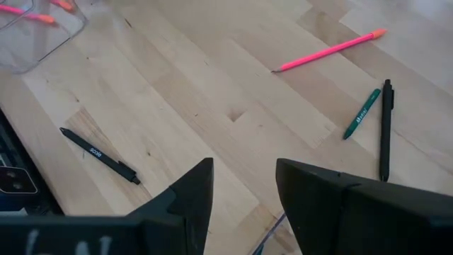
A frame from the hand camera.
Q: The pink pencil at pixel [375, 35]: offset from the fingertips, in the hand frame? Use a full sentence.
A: The hand-frame displacement from the fingertips to the pink pencil at pixel [375, 35] is 216 millimetres to the right, 66 millimetres up and 276 millimetres forward.
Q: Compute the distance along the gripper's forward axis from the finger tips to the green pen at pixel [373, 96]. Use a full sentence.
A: Ignoring sideways offset, the green pen at pixel [373, 96] is ahead of the fingertips along the tool axis by 213 millimetres.
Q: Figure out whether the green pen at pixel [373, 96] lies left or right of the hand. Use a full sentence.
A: Relative to my fingers, the green pen at pixel [373, 96] is on my right.
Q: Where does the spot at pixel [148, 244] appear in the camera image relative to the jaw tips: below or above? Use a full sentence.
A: The spot at pixel [148, 244] appears below the jaw tips in the camera image.
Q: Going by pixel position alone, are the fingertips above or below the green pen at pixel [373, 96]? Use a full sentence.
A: In the photo, the fingertips are below the green pen at pixel [373, 96].
